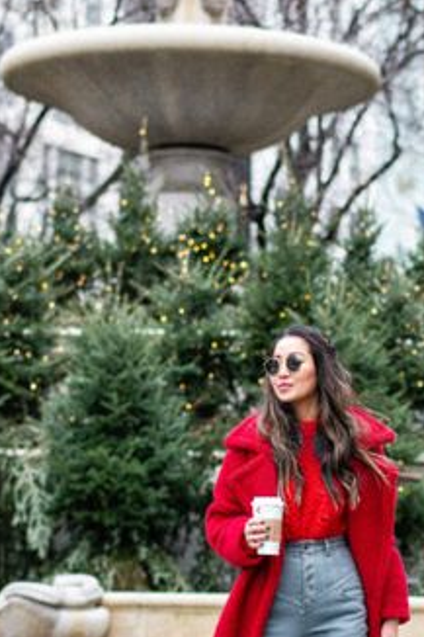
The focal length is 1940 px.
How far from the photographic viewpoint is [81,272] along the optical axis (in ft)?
54.6

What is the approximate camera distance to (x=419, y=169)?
1905 inches

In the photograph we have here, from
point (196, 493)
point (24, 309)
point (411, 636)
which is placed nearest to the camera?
point (411, 636)

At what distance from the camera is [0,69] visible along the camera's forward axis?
703 inches

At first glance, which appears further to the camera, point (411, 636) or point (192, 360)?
point (192, 360)

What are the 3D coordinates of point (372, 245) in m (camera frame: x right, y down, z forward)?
(1.39, -0.63, 16.85)

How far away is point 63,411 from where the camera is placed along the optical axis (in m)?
12.8

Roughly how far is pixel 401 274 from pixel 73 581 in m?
5.50

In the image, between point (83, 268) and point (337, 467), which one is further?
point (83, 268)

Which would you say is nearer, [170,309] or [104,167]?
[170,309]

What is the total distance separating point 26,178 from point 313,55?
73.2 ft

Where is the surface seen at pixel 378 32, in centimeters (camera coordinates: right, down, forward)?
(263, -453, 3095)

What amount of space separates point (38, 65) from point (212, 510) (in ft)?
37.6

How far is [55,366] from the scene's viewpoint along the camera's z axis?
1424 cm

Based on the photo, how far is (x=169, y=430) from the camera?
12.6 metres

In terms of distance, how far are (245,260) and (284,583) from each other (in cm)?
987

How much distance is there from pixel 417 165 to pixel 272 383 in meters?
36.5

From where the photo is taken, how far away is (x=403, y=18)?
1172 inches

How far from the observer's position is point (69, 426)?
12698mm

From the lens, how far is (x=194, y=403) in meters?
13.9

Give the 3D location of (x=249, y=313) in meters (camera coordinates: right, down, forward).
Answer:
(0.27, -0.03, 13.95)

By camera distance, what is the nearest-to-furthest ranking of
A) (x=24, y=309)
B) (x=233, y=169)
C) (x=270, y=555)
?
(x=270, y=555) → (x=24, y=309) → (x=233, y=169)

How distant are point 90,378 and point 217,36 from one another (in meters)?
4.80
